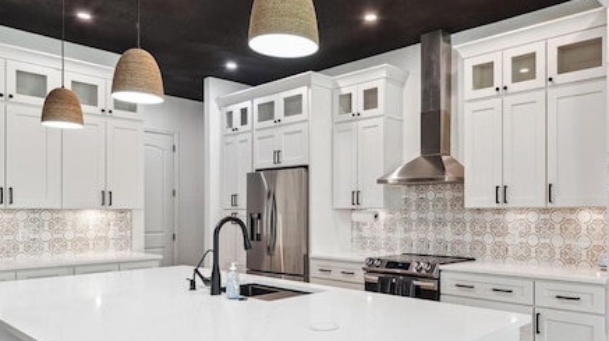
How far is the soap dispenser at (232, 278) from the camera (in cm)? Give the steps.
Opposite edges: (231, 262), (232, 299)
Actual size ≈ 17.4 cm
Apparent size = sqrt((232 - 231)^2 + (299 - 262)^2) = 37 px
Focal length ≈ 490 px
Distance from the camera = focal length * actual size / apparent size = 490 * 17.4 / 37 = 230.4 cm
